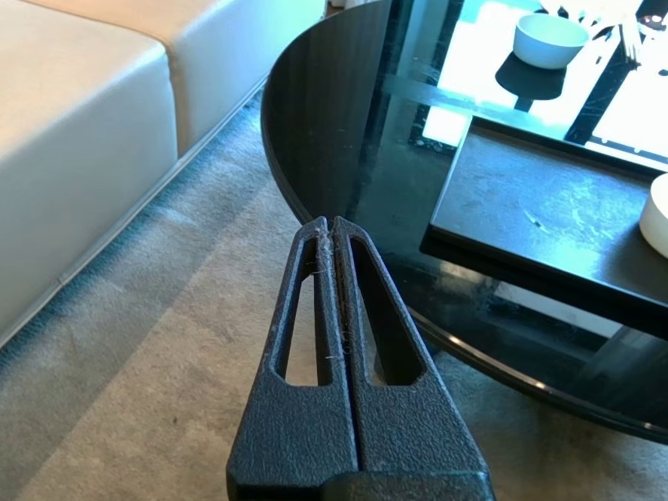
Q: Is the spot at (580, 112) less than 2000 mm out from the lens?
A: yes
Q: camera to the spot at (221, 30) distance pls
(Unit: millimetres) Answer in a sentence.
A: Relative to the camera, the spot at (221, 30) sits at a depth of 1003 mm.
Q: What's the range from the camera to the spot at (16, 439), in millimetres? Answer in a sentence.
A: The depth of the spot at (16, 439) is 739 mm.
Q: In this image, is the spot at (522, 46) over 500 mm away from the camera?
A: yes
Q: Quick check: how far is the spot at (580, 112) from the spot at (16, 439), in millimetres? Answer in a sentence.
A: In the real scene, the spot at (580, 112) and the spot at (16, 439) are separated by 1018 mm, point to point.
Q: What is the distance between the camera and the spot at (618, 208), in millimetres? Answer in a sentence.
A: Looking through the camera, the spot at (618, 208) is about 603 mm away.
